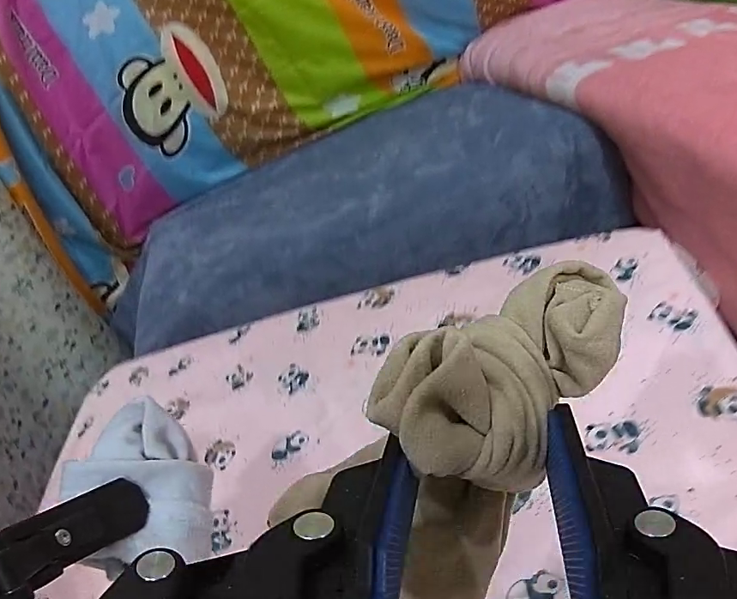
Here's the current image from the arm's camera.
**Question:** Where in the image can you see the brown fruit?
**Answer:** Not in frame

**Question:** By how much does the camera's distance to point column 674, row 78 exceed its distance to the tan sock seen at column 499, row 387?
**Answer:** 17.2 inches

**Question:** How far into the scene is point column 317, row 186, counting from the camera?
**Answer:** 31.9 inches

